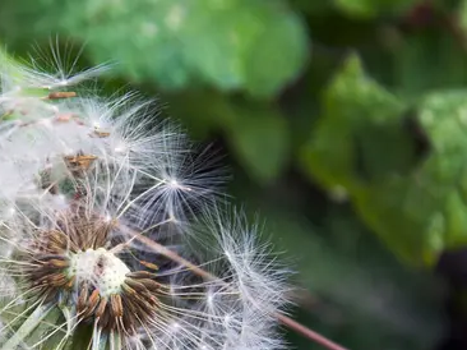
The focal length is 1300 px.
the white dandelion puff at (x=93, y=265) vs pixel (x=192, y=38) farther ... pixel (x=192, y=38)
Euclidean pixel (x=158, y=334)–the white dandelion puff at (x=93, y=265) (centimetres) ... 1
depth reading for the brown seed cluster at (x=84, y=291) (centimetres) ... 13
